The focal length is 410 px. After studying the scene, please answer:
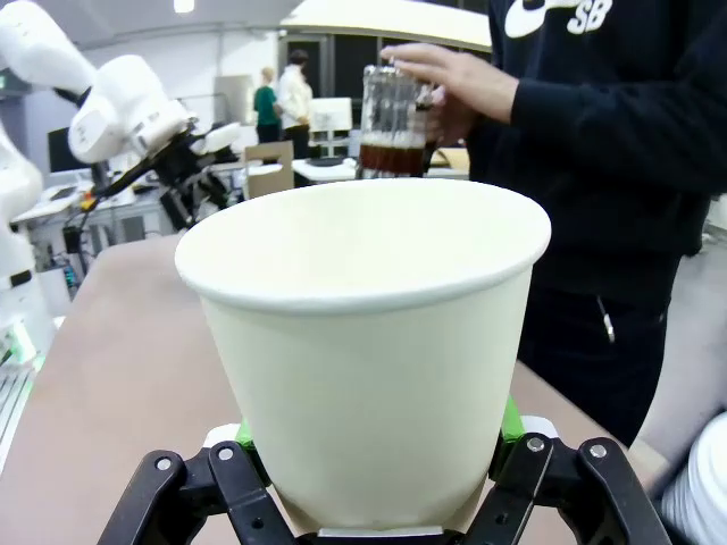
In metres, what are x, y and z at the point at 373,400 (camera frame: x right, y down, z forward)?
(0.002, 0.020, 0.068)

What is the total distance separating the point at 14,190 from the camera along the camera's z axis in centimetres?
59.4

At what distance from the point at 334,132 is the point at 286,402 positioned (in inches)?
225.69

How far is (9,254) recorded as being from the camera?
597 mm

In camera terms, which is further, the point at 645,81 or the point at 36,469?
the point at 645,81

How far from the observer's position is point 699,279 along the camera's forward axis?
2984mm

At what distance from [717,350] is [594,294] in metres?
2.60

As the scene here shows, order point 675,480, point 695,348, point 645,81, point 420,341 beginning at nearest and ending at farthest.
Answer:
point 420,341
point 675,480
point 645,81
point 695,348

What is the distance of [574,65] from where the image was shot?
0.38m

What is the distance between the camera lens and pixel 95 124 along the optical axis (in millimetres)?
502

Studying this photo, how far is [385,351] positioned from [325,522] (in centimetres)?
5.7

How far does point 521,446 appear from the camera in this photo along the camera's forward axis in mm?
93

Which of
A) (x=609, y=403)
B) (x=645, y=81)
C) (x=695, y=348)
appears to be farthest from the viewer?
(x=695, y=348)

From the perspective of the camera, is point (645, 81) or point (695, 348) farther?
point (695, 348)

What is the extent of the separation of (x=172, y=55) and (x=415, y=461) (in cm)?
661.7

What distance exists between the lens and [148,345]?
504 mm

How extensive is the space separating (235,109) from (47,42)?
581.3 cm

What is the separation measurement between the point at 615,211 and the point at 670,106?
0.13m

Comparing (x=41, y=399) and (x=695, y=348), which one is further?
(x=695, y=348)

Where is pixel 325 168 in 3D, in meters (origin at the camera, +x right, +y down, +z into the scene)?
(-0.175, -0.526, 1.876)

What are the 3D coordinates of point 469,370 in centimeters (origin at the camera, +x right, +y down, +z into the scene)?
(1.9, 1.6, 7.1)

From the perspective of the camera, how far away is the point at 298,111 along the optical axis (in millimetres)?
4070

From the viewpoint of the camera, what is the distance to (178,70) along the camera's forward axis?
16.898 feet
